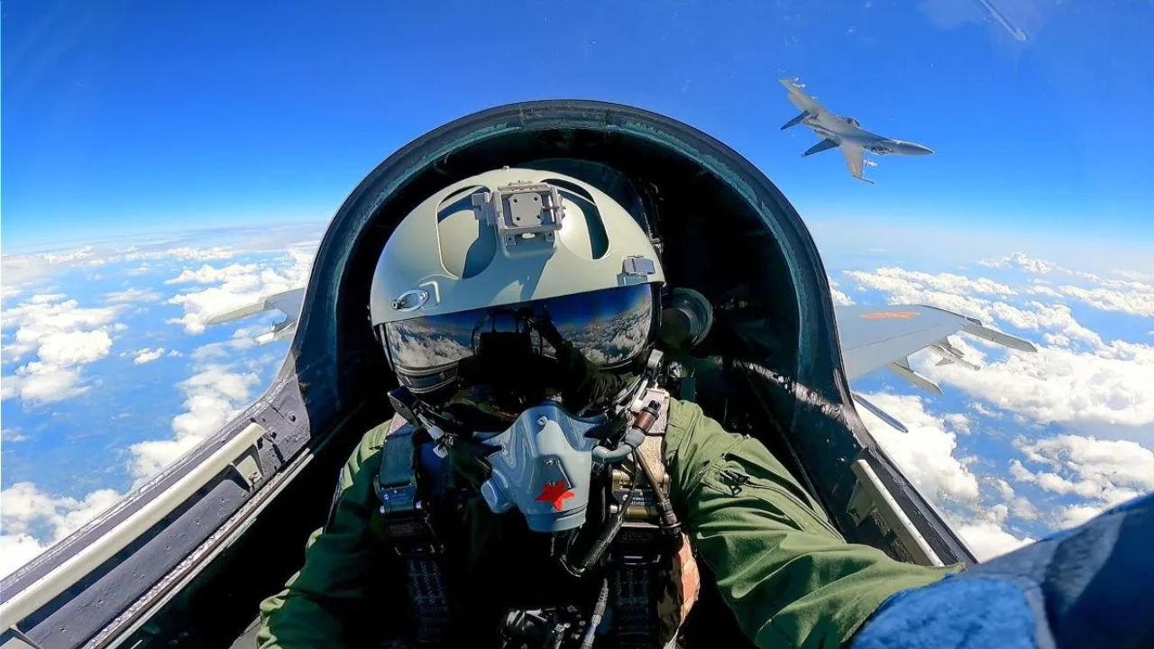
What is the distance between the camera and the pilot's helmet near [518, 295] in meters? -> 0.509 m
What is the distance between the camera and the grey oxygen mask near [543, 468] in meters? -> 0.490 m
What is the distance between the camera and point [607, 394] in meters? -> 0.544 m
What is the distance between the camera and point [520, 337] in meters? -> 0.519 m
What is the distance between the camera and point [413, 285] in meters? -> 0.531 m
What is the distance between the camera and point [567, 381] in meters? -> 0.522 m
